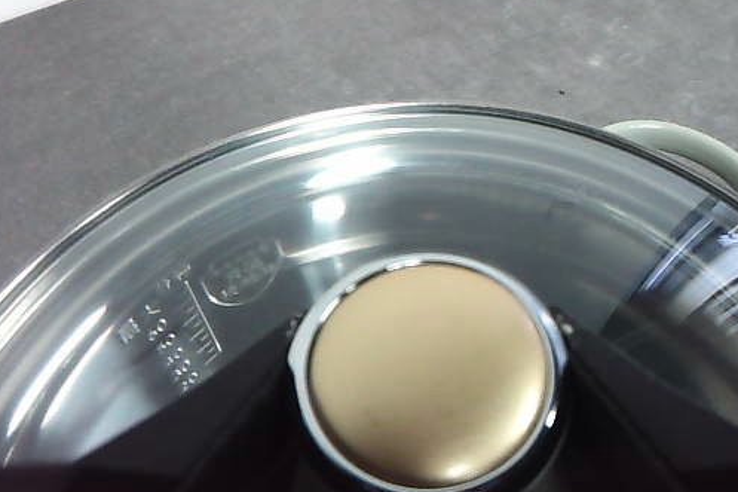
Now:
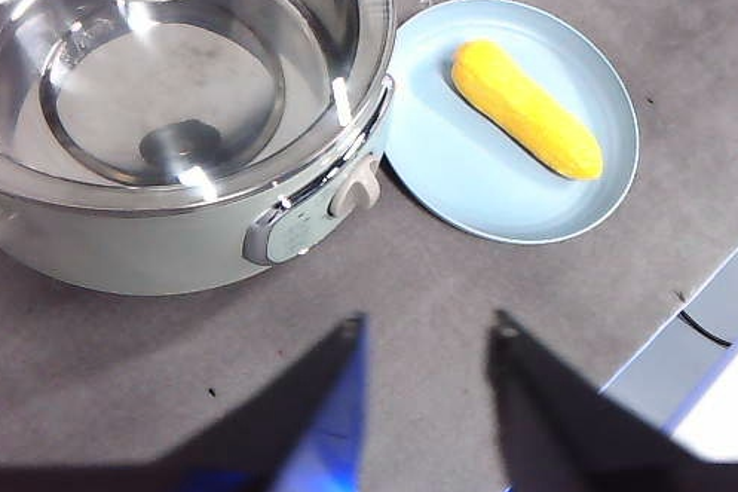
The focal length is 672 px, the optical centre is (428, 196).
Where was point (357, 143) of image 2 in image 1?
out of view
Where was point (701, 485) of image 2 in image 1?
on the gripper
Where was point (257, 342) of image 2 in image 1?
out of view
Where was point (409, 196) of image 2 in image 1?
out of view
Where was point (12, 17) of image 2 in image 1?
hidden
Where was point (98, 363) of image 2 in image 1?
out of view
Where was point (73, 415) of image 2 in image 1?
out of view
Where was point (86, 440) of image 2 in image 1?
out of view
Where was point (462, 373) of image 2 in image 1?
out of view
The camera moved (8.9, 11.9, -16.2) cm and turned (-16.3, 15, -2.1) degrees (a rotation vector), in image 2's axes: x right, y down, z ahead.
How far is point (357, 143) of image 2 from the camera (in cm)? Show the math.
In image 1: out of view, so can't triangulate
Depth: about 33.5 cm
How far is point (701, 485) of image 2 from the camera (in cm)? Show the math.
In image 1: it moves with the camera, so can't triangulate
Depth: about 5.5 cm
